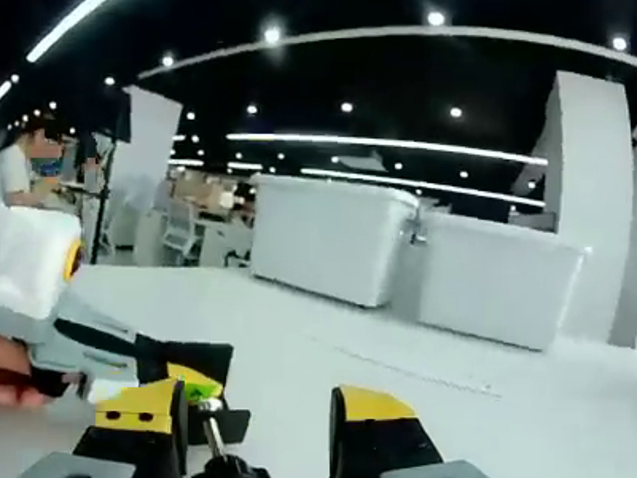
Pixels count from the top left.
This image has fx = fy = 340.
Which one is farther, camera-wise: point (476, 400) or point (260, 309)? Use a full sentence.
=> In this photo, of point (476, 400) and point (260, 309), the more distant one is point (260, 309).
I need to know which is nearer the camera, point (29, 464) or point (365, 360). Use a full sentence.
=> Between point (365, 360) and point (29, 464), the nearer to the camera turns out to be point (29, 464).
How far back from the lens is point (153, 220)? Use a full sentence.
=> From the look of it, point (153, 220) is 310 centimetres from the camera.
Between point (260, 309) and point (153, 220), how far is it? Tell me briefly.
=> Point (153, 220) and point (260, 309) sit about 296 centimetres from each other.
